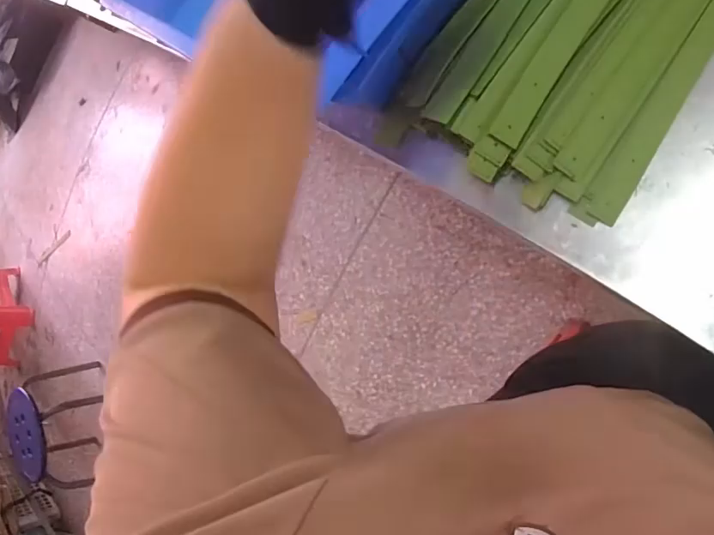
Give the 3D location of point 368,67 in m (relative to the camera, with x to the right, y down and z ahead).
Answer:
(0.000, -0.159, 0.404)

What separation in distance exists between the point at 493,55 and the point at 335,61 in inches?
4.88

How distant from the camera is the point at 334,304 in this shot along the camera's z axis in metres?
1.361

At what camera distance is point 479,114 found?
0.388 m

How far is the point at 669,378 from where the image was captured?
0.462m

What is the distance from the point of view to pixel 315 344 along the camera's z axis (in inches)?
54.73

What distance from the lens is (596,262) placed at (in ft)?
1.236

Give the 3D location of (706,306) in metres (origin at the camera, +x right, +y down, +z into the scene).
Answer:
(0.261, 0.025, 0.333)

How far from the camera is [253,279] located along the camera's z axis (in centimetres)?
32.8

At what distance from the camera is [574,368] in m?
0.486

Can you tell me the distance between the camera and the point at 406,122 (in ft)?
1.494

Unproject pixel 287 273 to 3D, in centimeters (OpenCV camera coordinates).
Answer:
(-19.5, 1.3, 146.7)

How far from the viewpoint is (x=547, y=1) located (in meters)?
0.377
